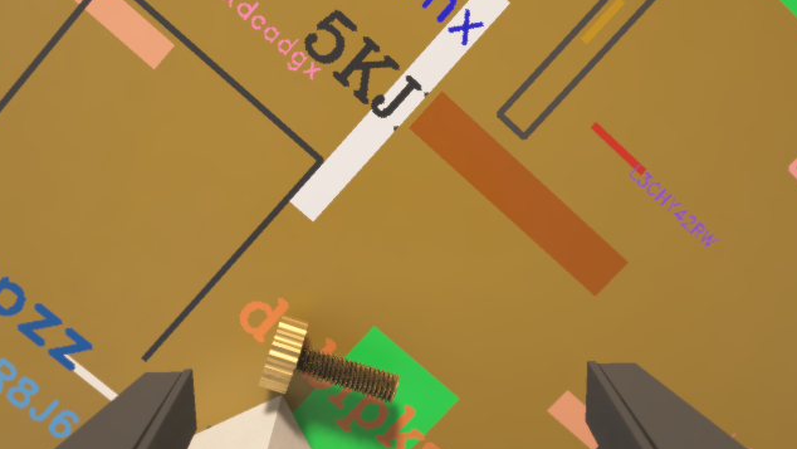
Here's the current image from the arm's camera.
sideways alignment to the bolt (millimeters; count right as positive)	-17
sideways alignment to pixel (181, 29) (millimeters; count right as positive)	-53
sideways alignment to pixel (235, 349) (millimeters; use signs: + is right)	-42
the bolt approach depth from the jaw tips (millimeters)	51
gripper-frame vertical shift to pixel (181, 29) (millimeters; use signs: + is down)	-67
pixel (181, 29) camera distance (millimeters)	193
